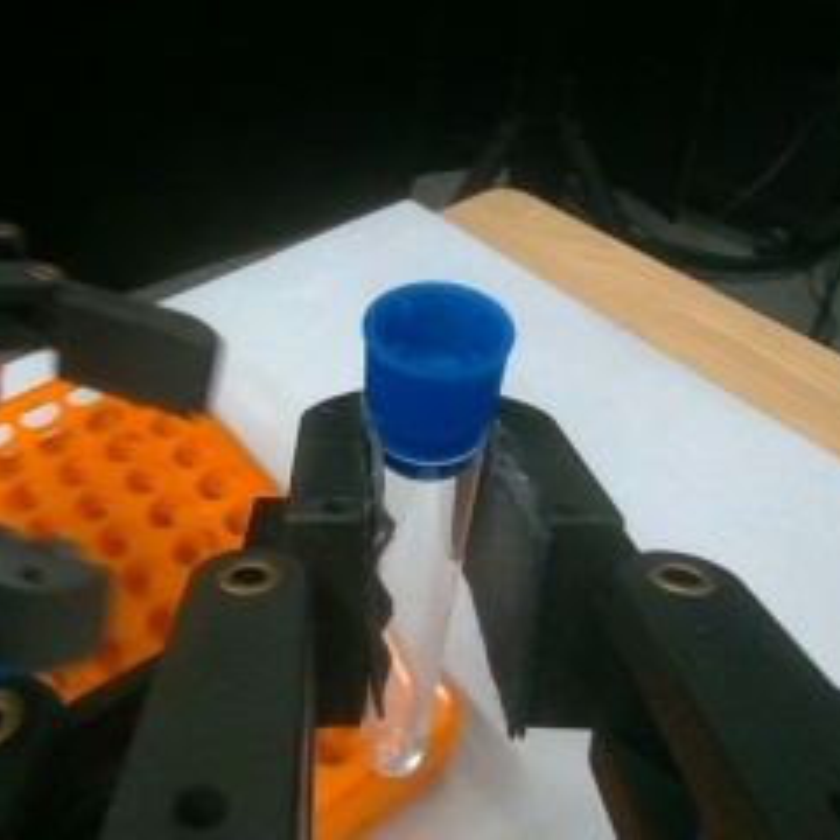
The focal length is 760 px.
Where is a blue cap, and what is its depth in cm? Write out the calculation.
Pixel: (435, 327)
Edge pixels: (439, 281), (439, 474)
Size in pixels = 474 - 281 = 193 px
True size ~ 2.1 cm
Depth = focal length * true size / size in pixels = 760 * 2.1 / 193 = 8.3 cm
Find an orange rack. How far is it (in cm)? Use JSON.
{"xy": [96, 470], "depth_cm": 31.9}
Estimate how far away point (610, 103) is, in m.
1.416
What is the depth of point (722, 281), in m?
1.522
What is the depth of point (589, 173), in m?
1.471
